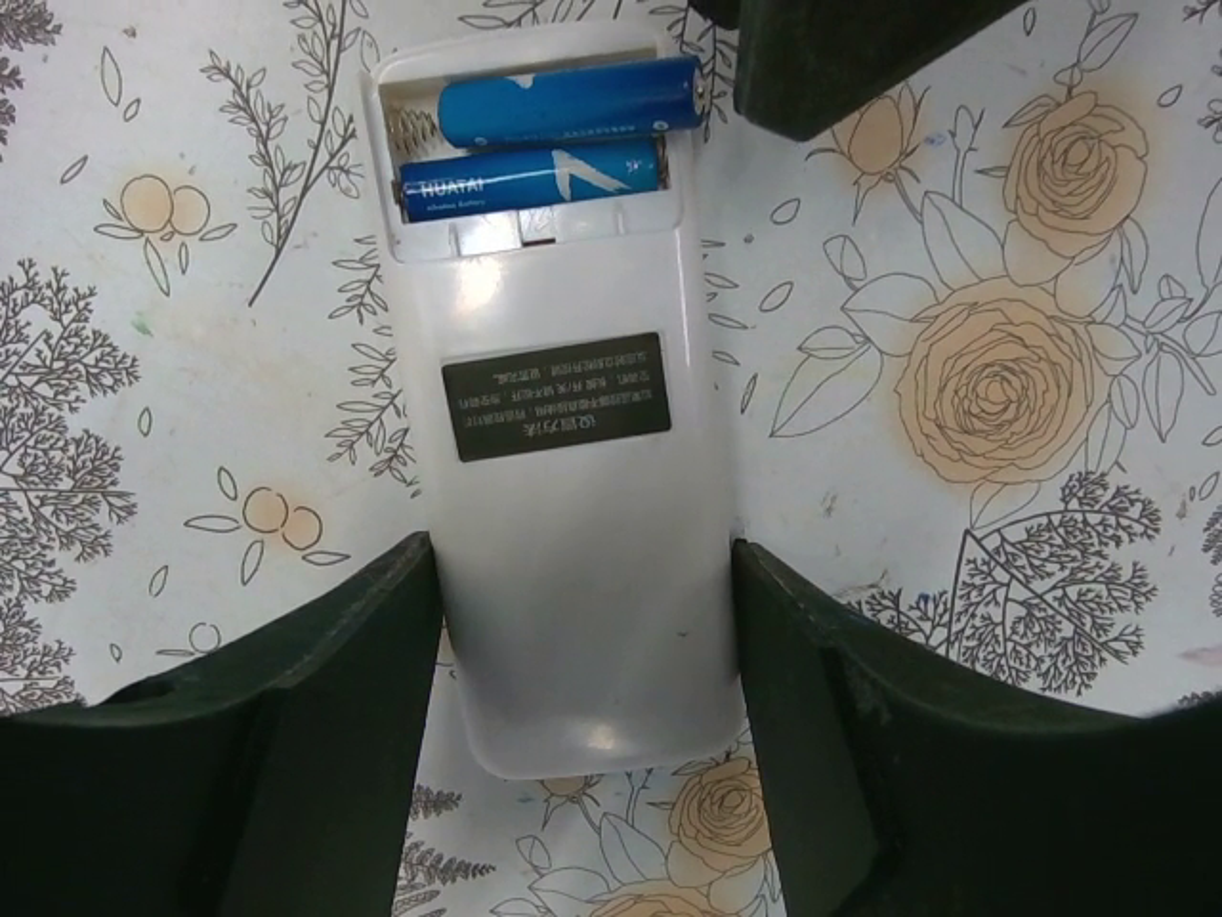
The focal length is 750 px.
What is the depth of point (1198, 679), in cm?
15.9
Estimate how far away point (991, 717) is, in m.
0.065
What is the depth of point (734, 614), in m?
0.146
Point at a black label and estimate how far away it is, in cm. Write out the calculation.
Position in the image: (600, 390)
Edge pixels: (450, 414), (664, 381)
Span in pixels = sqrt((664 - 450)^2 + (414 - 381)^2) = 217 px
True span: about 3.7 cm
Depth = focal length * true span / span in pixels = 750 * 3.7 / 217 = 12.8 cm
